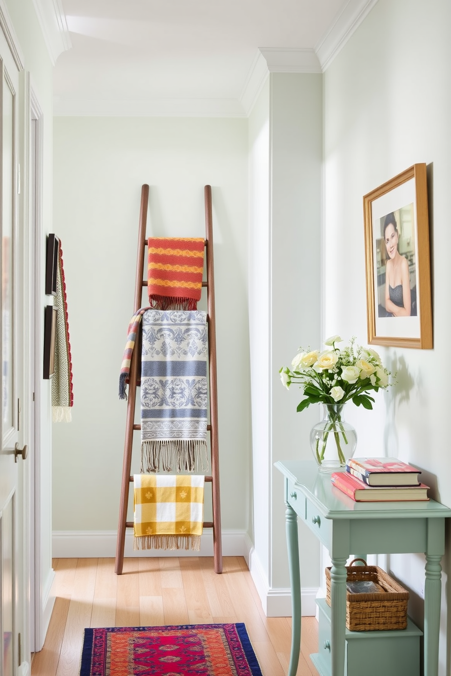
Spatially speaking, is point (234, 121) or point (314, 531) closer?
point (314, 531)

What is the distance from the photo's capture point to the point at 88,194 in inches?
150

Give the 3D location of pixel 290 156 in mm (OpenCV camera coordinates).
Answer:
(308, -860, 3090)

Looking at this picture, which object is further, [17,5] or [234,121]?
[234,121]

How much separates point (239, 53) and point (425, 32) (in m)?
1.35

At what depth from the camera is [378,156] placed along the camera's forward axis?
2.34m

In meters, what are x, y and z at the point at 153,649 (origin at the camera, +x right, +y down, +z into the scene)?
(-0.30, 1.28, 2.68)

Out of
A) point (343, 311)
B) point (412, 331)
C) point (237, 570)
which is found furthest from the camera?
point (237, 570)

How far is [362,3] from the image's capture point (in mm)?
2457

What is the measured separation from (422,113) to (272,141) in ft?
4.01

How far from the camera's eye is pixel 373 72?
2.40 m

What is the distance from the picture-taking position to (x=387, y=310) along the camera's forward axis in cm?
220

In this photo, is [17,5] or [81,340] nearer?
[17,5]

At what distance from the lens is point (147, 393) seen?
3602 millimetres

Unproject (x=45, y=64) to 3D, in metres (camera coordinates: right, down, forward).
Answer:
(-0.77, -1.18, 2.81)

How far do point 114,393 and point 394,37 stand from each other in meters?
2.44

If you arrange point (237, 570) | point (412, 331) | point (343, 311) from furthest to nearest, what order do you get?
1. point (237, 570)
2. point (343, 311)
3. point (412, 331)

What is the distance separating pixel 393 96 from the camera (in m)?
2.19

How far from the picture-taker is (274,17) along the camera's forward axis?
2721 millimetres

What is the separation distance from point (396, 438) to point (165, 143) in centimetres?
241

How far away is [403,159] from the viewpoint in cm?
211

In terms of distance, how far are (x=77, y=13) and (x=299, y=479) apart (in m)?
2.06

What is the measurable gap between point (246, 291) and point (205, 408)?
75cm
